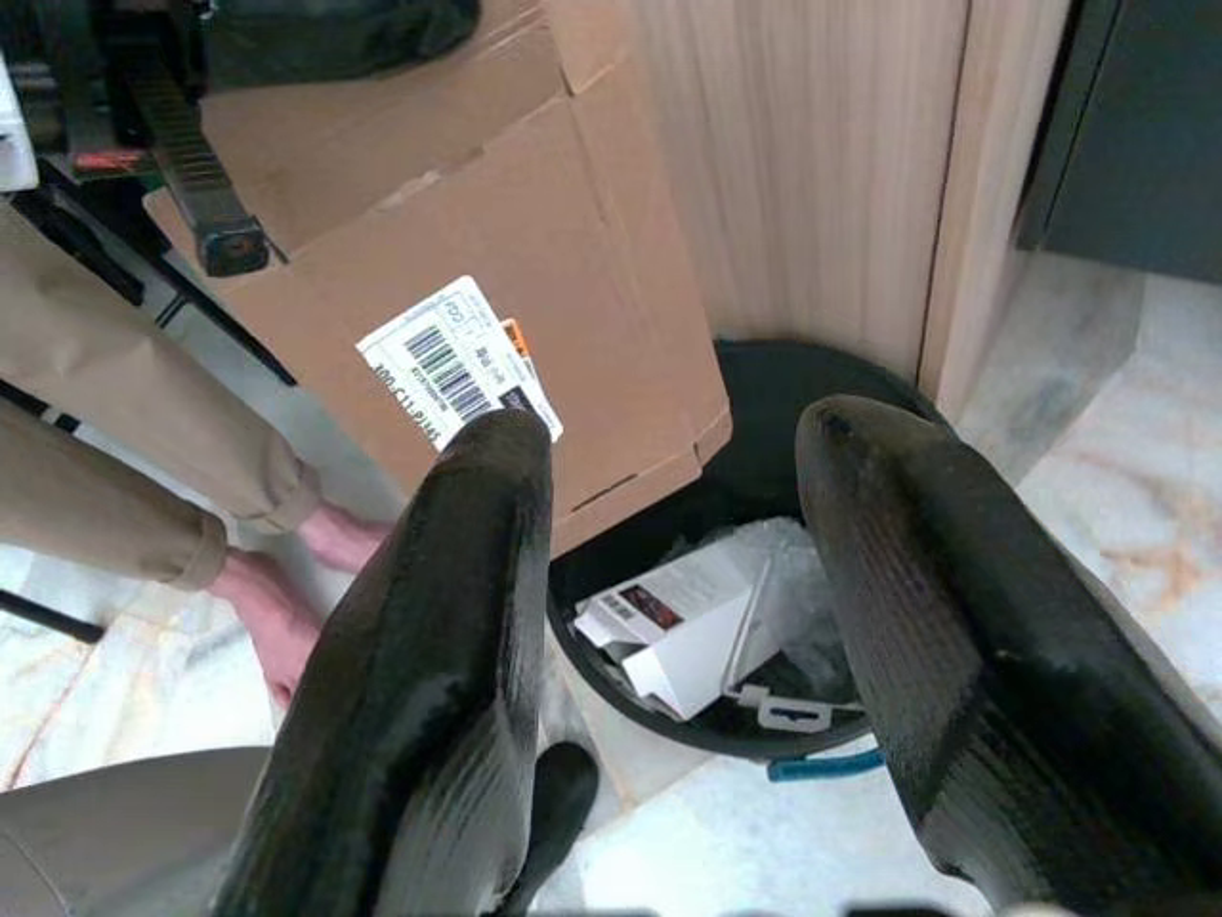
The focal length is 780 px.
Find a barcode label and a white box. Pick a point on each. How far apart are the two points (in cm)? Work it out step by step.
Barcode label: pixel (457, 363), depth ~ 29.0 cm
White box: pixel (669, 621), depth ~ 58.3 cm
Offset in the image plane ~ 19.2 cm
Depth offset = 58.3 - 29.0 = 29.3 cm
Distance = sqrt(offset in the image plane**2 + depth offset**2) = sqrt(19.2**2 + 29.3**2) = 35.0 cm
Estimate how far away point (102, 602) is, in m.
1.087
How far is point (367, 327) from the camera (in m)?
0.264
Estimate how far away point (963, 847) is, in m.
0.067
